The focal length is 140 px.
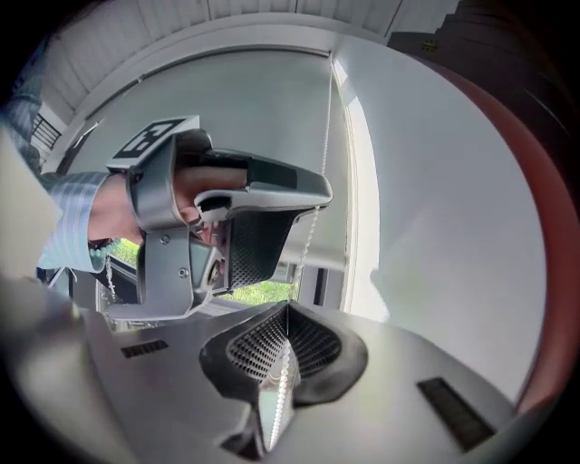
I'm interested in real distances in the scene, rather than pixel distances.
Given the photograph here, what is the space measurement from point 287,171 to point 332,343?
0.120 meters

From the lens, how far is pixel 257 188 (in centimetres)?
10.2

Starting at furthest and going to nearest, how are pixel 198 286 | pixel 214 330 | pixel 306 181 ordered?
pixel 306 181, pixel 198 286, pixel 214 330

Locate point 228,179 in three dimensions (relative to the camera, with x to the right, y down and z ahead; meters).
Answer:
(-0.050, -0.042, 0.102)

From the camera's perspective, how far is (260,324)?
0.192 feet

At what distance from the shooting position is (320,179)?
0.123 metres

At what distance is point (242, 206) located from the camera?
108mm

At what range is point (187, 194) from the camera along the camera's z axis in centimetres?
9.5

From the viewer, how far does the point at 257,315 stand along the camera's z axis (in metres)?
0.065

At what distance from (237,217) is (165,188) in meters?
0.065

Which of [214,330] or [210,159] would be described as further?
[210,159]

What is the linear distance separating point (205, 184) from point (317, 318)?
0.123 metres

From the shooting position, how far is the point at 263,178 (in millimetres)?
104

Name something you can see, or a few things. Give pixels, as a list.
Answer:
- bead chain [309,233]
- roller blind [227,99]

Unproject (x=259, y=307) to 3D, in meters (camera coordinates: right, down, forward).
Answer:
(-0.018, 0.044, 0.073)

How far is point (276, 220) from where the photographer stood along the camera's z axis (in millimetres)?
131

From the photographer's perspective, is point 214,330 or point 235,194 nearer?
point 214,330

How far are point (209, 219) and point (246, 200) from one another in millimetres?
39
